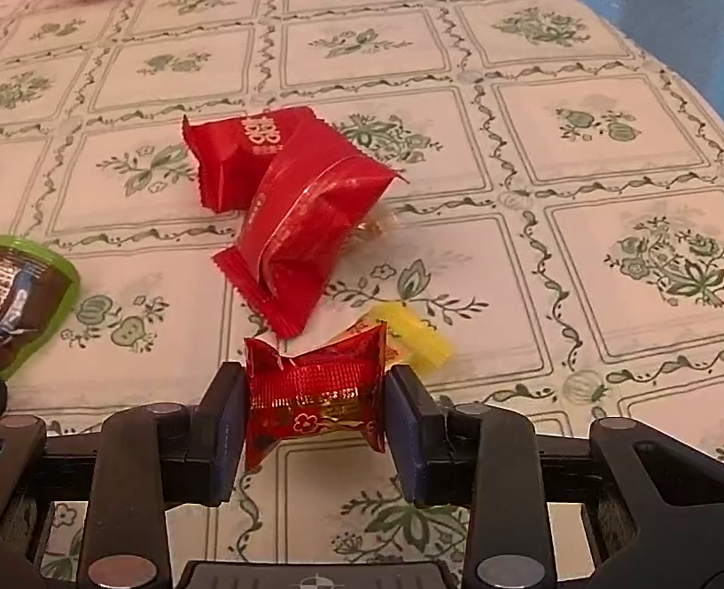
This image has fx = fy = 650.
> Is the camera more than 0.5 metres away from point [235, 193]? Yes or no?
no
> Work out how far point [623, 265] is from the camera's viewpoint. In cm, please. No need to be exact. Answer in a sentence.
Point [623, 265] appears at a camera distance of 22 centimetres.
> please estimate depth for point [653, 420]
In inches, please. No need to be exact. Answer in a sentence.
The range from the camera to point [653, 420] is 7 inches.
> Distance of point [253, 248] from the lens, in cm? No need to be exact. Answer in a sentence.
Point [253, 248] has a depth from the camera of 21 centimetres.
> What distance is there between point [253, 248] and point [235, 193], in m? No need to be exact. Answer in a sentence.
The segment joining point [253, 248] and point [235, 193] has a length of 0.04 metres.
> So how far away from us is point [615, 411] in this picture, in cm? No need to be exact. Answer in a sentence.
From the viewpoint of this photo, point [615, 411] is 19 centimetres away.
